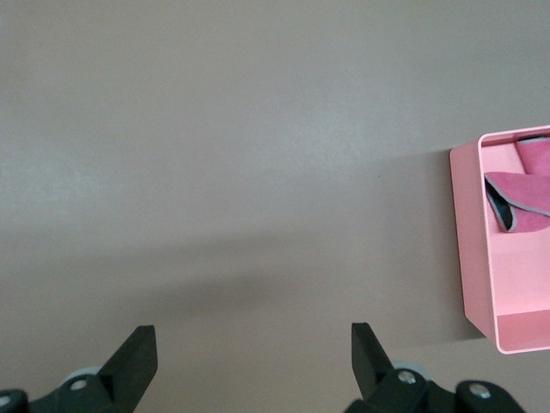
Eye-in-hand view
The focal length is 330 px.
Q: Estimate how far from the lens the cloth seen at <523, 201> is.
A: I'd say 527 mm.
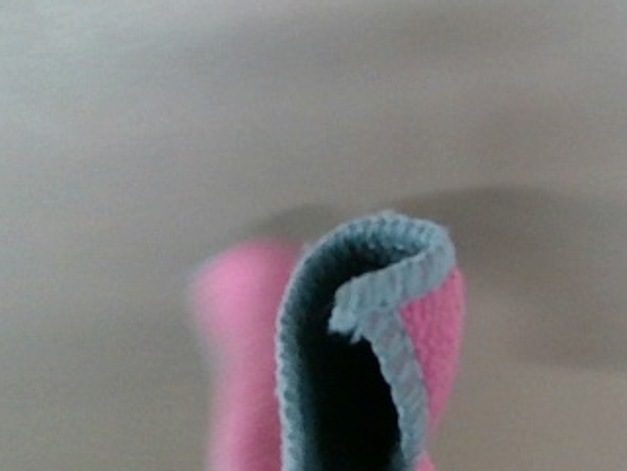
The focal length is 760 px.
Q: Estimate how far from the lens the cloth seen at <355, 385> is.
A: I'd say 175 mm.
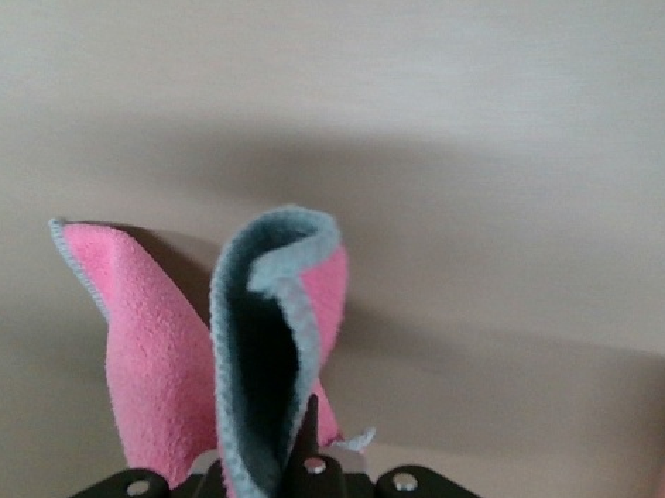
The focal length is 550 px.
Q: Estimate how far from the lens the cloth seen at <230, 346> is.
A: I'd say 105 mm.
